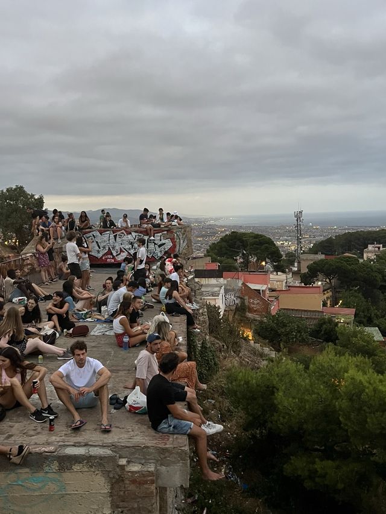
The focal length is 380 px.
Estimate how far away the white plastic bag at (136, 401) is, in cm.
487.5
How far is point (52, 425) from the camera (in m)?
4.441
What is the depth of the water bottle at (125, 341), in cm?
705.1
